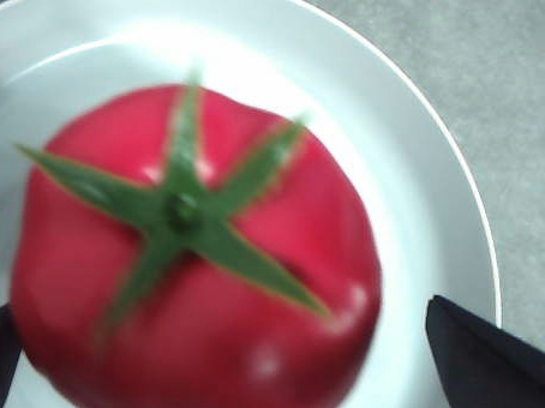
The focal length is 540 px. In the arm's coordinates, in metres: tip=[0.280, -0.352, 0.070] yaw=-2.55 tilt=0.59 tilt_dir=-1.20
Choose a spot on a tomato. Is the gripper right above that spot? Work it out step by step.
Tomato: pixel (196, 279)
Going straight down, the gripper lands at: (232, 313)
Error right in the picture ≈ -0.011 m
Error up in the picture ≈ 0.006 m
Picture right, in the arm's axes = (cos(yaw), sin(yaw)) = (cos(-2.55), sin(-2.55)) = (-0.830, -0.558)
Picture up, in the arm's axes = (-sin(yaw), cos(yaw)) = (0.558, -0.830)
Move = error right × picture right + error up × picture up = -0.011 × (-0.830, -0.558) + 0.006 × (0.558, -0.830) = (0.012, 0.001) m
Goal = tip + move = (0.280, -0.352) + (0.012, 0.001) = (0.292, -0.351) m
Length of the move = √(0.012² + 0.001²) = 0.012 m
Lined up (within 0.02 m)? 0.012 < 0.02, so yes
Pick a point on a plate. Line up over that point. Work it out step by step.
Plate: pixel (411, 135)
Going straight down, the gripper lands at: (232, 313)
Error right in the picture ≈ 0.063 m
Error up in the picture ≈ 0.055 m
Picture right, in the arm's axes = (cos(yaw), sin(yaw)) = (cos(-2.55), sin(-2.55)) = (-0.830, -0.558)
Picture up, in the arm's axes = (-sin(yaw), cos(yaw)) = (0.558, -0.830)
Move = error right × picture right + error up × picture up = 0.063 × (-0.830, -0.558) + 0.055 × (0.558, -0.830) = (-0.022, -0.081) m
Goal = tip + move = (0.280, -0.352) + (-0.022, -0.081) = (0.258, -0.433) m
Length of the move = √((-0.022)² + (-0.081)²) = 0.084 m
Already lined up (within 0.02 m)? 0.084 ≥ 0.02, so no
